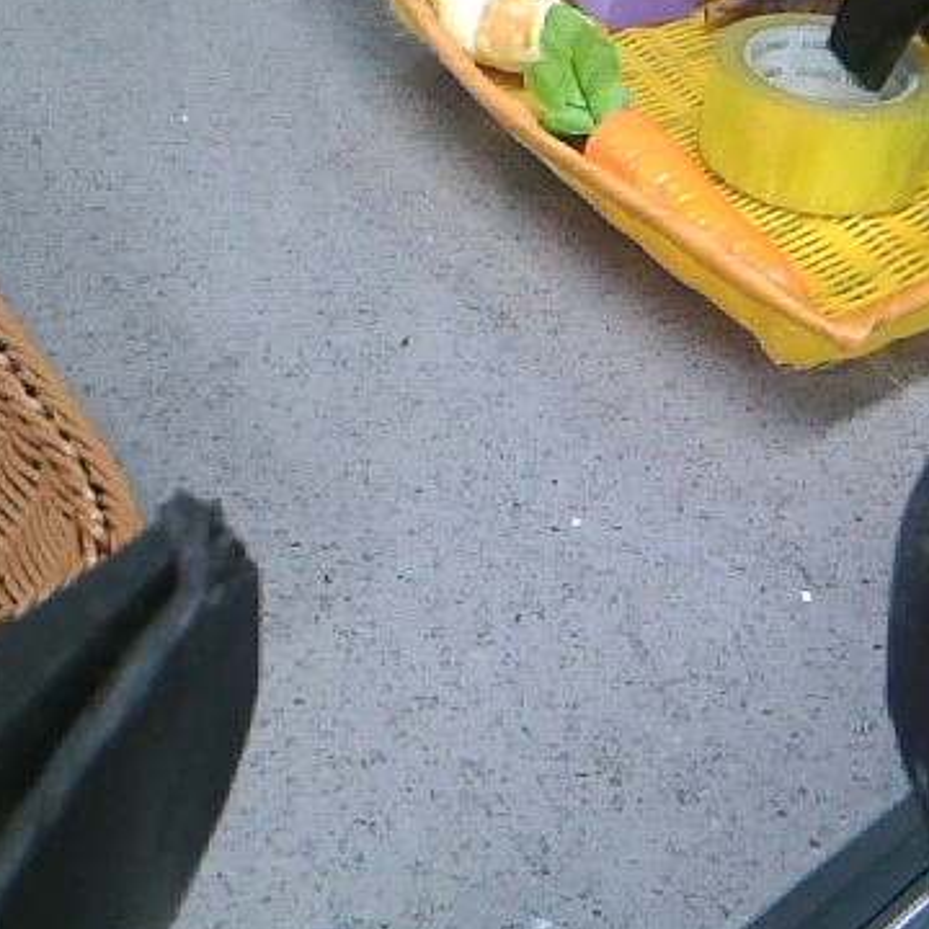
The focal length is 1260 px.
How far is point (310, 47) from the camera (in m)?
0.662
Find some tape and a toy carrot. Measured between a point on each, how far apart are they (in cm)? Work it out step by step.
Tape: pixel (793, 130), depth ~ 55.1 cm
Toy carrot: pixel (576, 81), depth ~ 57.2 cm
Difference in the image plane ~ 9.8 cm
Depth difference = 57.2 - 55.1 = 2.1 cm
Straight-line distance = sqrt(difference in the image plane**2 + depth difference**2) = sqrt(9.8**2 + 2.1**2) = 10.0 cm
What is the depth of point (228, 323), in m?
0.492
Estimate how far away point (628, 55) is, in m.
0.671
